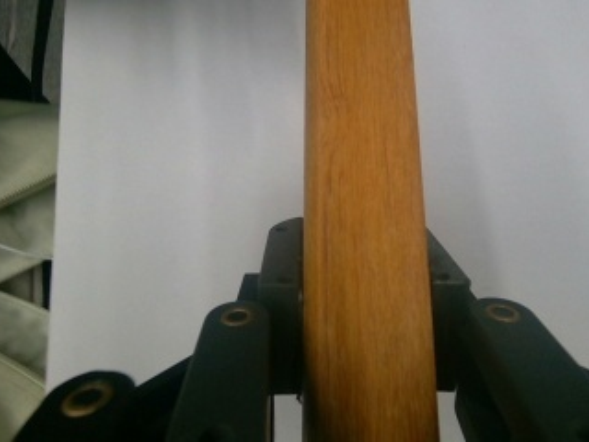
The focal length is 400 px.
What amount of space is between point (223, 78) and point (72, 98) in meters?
0.11

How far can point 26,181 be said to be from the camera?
1.026ft

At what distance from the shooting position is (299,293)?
8.2 centimetres

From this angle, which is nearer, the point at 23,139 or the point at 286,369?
the point at 286,369

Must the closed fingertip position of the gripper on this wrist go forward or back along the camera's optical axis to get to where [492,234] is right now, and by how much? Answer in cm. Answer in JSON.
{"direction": "forward", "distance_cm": 11.9}

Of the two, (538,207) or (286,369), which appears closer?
(286,369)

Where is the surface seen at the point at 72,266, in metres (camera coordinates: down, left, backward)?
(0.029, 0.144, -0.265)

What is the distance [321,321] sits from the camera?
74 mm

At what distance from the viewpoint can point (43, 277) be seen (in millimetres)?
299

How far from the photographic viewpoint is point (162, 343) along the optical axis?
246 millimetres

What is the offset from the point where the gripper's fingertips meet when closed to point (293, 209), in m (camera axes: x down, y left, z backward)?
(-0.014, 0.014, -0.140)

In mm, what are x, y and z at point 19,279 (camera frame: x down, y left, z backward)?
(42, 197, -292)

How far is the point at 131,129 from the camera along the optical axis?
0.920 feet

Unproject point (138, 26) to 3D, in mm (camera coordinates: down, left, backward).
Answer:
(-143, 114, -298)

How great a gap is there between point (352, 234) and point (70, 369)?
0.24 metres

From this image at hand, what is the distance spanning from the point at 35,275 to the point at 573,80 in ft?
1.28

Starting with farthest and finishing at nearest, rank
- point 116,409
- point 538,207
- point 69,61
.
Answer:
point 69,61 > point 538,207 > point 116,409

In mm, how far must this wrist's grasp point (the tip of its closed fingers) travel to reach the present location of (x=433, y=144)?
165

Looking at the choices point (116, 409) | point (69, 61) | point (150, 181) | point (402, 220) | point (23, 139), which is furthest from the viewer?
point (23, 139)

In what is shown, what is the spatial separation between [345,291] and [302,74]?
0.23 metres

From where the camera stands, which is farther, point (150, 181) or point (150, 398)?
point (150, 181)

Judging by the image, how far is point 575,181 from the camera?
0.758 ft

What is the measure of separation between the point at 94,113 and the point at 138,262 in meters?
0.12

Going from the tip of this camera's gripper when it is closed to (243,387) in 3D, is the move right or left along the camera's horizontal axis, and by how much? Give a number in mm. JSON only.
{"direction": "left", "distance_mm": 20}

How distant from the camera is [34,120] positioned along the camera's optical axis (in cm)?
38.6

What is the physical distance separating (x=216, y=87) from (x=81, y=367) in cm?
20.0

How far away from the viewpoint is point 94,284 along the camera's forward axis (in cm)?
26.0
